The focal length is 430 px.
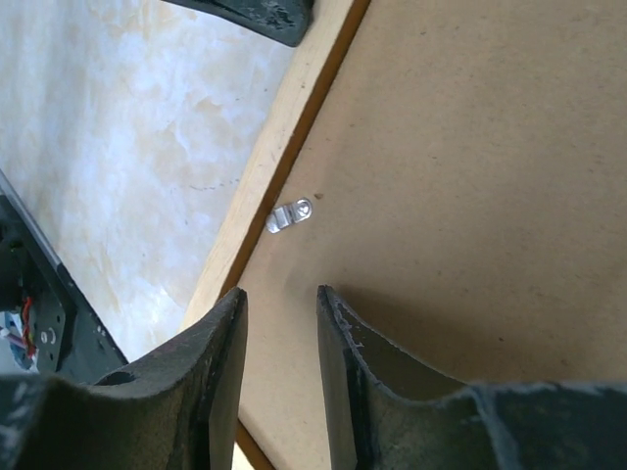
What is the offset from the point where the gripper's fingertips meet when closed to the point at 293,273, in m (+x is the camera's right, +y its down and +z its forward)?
(0.003, -0.006, 0.016)

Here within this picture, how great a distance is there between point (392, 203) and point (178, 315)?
15.0 cm

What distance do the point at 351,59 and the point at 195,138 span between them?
0.334 ft

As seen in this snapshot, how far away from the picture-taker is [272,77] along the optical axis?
0.178m

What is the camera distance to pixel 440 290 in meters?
0.133

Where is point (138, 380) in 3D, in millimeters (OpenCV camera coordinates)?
(-30, 25, 70)

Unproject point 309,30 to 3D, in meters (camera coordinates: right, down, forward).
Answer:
(-0.002, -0.069, 0.144)

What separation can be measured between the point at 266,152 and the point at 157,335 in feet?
0.500

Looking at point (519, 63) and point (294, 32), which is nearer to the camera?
point (519, 63)

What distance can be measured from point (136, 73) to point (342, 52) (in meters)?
0.158

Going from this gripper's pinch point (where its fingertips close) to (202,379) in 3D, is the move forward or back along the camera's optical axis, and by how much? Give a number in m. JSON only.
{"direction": "back", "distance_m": 0.071}

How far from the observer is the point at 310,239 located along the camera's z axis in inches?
6.25

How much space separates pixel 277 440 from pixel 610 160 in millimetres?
154

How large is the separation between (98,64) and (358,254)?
0.236m

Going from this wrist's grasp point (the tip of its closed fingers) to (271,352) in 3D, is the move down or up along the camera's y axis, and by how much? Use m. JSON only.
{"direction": "down", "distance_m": 0.027}

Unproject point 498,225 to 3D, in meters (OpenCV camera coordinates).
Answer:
(0.053, -0.003, 0.124)

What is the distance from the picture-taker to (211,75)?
0.665ft

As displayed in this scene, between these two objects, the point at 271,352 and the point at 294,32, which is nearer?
the point at 294,32

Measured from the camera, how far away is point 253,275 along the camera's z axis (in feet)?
0.581

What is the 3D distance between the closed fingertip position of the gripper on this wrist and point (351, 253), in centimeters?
2.8

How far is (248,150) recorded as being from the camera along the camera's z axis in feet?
0.624

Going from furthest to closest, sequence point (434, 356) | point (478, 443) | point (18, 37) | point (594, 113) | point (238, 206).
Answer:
point (18, 37), point (238, 206), point (434, 356), point (594, 113), point (478, 443)

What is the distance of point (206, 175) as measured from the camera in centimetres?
21.0

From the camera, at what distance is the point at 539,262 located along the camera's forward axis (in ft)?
0.388

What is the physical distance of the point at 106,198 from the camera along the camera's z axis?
0.280 m

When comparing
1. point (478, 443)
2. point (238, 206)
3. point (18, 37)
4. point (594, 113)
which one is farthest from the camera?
point (18, 37)

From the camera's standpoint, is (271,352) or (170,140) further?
(170,140)
